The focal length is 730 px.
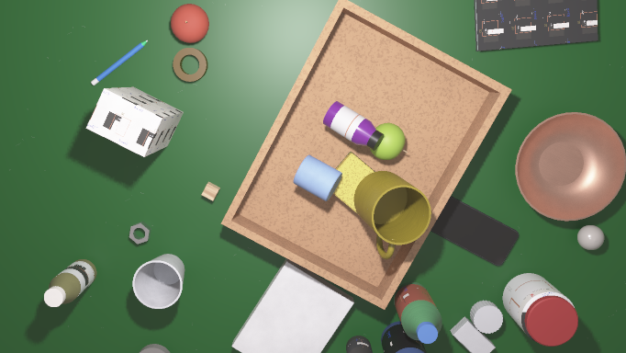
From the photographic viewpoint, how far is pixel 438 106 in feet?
4.010

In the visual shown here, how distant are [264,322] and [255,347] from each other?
0.160ft

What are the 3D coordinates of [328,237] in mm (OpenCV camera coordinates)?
(26, 104, 1250)

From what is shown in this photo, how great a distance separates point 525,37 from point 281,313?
1.971 ft

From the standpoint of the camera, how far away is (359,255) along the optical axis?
49.40 inches

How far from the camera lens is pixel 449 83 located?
3.994 feet

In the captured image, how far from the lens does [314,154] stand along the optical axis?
48.50 inches

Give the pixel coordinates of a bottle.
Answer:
(352, 126)

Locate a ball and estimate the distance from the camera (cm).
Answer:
[590, 237], 121.5 cm

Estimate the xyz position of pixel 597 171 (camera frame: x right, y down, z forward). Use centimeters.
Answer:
(46.6, -0.8, 122.9)

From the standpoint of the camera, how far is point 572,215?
1.209 metres

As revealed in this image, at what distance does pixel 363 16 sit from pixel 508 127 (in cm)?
31.1

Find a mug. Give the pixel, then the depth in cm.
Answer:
(392, 210), 120.3 cm

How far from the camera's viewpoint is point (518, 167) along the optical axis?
3.929ft

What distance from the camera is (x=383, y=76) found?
1.215 meters

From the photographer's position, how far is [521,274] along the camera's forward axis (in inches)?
49.44

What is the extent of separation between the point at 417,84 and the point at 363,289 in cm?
34.6
